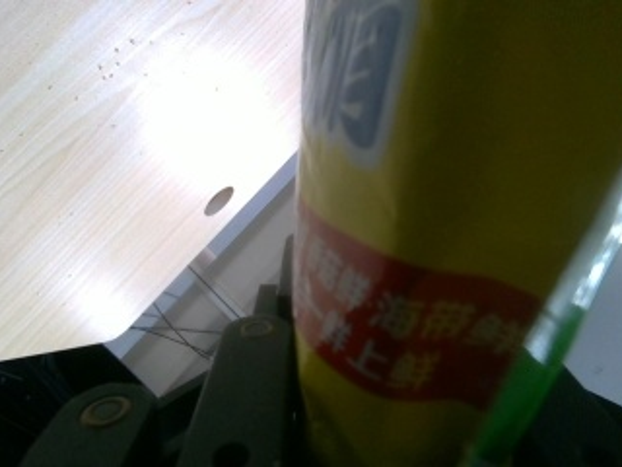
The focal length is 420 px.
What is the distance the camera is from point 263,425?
2.37 inches

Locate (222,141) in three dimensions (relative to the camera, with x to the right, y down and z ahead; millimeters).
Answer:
(-96, -100, 457)

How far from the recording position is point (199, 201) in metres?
0.539

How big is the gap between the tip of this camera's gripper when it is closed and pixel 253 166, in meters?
0.480

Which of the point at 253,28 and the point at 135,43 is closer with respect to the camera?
the point at 135,43

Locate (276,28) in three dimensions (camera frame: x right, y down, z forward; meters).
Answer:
(-0.030, -0.179, 0.368)

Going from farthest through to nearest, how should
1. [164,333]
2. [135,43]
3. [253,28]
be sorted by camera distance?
1. [164,333]
2. [253,28]
3. [135,43]

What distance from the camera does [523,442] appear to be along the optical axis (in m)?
0.062

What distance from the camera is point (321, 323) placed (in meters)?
0.064

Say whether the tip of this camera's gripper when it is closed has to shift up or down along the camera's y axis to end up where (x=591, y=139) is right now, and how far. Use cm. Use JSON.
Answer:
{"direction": "up", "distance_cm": 1.9}

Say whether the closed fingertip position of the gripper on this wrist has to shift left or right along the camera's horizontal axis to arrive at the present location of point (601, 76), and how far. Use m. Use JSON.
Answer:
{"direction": "right", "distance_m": 0.020}

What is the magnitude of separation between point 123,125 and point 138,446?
12.12 inches

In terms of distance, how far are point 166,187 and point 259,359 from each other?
1.341 feet

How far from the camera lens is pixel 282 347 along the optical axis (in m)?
0.077

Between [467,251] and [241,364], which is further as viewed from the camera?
[241,364]

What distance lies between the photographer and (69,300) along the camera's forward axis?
49.0 centimetres

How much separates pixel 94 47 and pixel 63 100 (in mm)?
40

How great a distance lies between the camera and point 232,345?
0.077 metres

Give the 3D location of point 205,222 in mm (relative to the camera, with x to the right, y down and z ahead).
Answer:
(-154, -16, 614)

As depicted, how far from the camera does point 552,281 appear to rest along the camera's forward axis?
51 mm

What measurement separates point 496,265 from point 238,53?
1.162 ft

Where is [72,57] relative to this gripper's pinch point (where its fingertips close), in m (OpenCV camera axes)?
(-0.148, -0.111, 0.132)

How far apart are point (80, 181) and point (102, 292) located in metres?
0.254

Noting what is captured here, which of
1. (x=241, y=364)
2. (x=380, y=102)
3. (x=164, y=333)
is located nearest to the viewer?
(x=380, y=102)

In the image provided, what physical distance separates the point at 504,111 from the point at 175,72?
0.319m

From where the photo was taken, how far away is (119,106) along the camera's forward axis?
0.302 m
